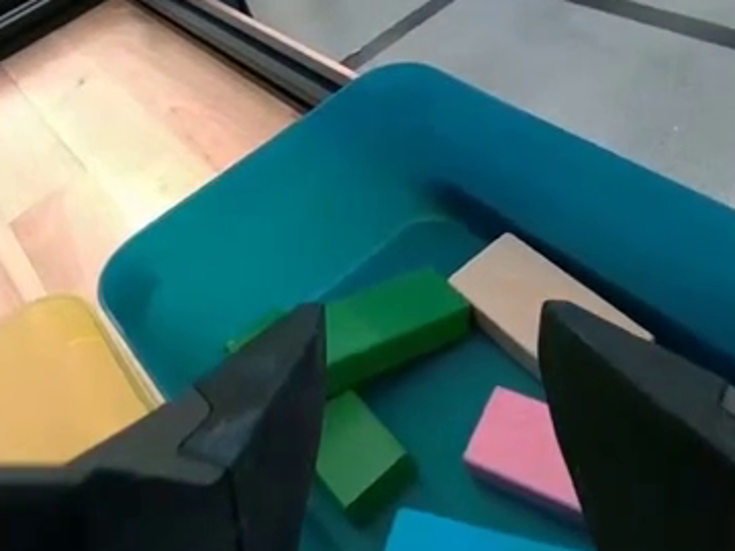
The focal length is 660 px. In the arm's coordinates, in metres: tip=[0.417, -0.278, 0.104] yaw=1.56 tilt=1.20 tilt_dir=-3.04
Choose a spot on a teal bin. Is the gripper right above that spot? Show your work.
Teal bin: at (417, 170)
Where the gripper would land: (496, 541)
Gap right in the image: about -0.009 m
Gap up in the image: about 0.132 m
Image right, in the arm's axes = (cos(yaw), sin(yaw)) = (cos(1.56), sin(1.56)) = (0.011, 1.000)
Image up, in the arm's axes = (-sin(yaw), cos(yaw)) = (-1.000, 0.011)
Move = gap right * image right + gap up * image up = -0.009 * (0.011, 1.000) + 0.132 * (-1.000, 0.011) = (-0.132, -0.008) m
Goal = tip + move = (0.417, -0.278) + (-0.132, -0.008) = (0.285, -0.286) m
Length of the move = sqrt((-0.132)^2 + (-0.008)^2) = 0.132 m
Lined up (within 0.02 m)? 0.132 >= 0.02, so no
